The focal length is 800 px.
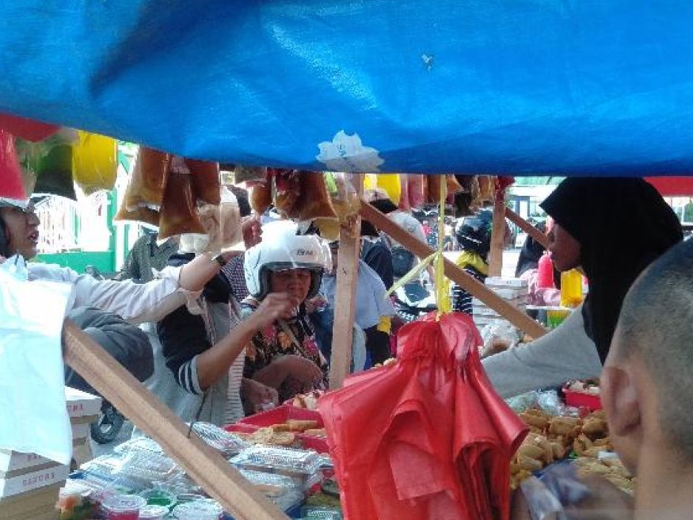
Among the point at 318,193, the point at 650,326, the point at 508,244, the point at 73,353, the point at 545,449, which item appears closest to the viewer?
the point at 650,326

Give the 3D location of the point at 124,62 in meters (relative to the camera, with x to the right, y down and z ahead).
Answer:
(-0.32, -0.29, 1.17)

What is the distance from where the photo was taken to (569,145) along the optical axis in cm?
98

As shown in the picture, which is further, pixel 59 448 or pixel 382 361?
pixel 382 361

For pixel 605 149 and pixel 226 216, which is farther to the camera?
pixel 226 216

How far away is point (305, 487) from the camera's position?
2412mm

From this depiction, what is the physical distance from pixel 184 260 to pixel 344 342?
2.96 ft

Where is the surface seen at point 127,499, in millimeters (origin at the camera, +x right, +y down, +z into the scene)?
(-587, 644, 2130)

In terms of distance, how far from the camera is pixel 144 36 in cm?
112

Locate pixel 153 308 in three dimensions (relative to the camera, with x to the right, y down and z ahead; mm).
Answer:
(-794, 200, 3275)

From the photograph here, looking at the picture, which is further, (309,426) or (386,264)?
(386,264)

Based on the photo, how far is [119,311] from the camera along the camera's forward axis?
3250 millimetres

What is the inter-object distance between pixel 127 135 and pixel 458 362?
2.05 feet

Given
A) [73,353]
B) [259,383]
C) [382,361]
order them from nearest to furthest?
[73,353]
[259,383]
[382,361]

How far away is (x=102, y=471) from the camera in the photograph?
94.2 inches

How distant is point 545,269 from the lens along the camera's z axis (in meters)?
7.56

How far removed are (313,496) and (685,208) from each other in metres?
14.8

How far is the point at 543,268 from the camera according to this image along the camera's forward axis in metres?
7.59

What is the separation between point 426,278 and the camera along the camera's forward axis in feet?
29.5

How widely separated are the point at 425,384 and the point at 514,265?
12601 millimetres

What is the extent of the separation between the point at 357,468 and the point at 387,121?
48 cm

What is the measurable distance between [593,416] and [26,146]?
7.59ft

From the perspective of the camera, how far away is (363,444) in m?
1.11
